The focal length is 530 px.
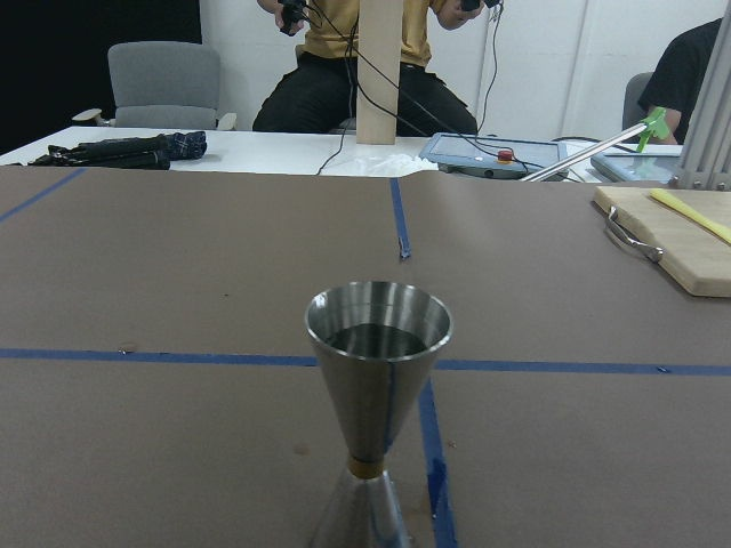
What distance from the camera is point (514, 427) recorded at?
0.294 meters

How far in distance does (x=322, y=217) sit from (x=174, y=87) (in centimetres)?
191.4

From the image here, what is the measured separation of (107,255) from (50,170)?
0.973ft

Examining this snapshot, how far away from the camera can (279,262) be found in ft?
1.532

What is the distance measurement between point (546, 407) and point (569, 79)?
2.505 m

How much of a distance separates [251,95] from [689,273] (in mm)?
2303

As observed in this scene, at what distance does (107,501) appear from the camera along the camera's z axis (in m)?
0.243

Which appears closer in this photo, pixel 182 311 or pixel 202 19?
pixel 182 311

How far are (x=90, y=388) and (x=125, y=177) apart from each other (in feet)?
1.391

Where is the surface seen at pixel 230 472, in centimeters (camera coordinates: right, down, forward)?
(-6.7, 9.6, 26.1)

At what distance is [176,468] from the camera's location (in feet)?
0.858

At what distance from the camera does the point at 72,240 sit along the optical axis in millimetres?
494

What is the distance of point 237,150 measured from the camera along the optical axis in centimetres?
118.1

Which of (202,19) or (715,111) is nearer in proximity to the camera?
(715,111)

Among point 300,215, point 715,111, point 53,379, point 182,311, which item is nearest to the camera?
point 53,379

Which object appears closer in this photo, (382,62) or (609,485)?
(609,485)

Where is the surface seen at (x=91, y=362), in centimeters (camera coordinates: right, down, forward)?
(-17.2, 5.4, 33.3)

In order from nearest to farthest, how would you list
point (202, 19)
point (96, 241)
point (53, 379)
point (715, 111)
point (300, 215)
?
point (53, 379), point (96, 241), point (300, 215), point (715, 111), point (202, 19)

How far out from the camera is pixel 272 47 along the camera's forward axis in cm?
234.4

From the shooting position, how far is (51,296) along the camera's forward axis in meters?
0.404

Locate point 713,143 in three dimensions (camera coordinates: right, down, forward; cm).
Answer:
(42.2, -16.3, 64.3)

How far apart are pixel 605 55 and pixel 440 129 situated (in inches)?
57.02

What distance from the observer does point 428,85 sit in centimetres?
152.1
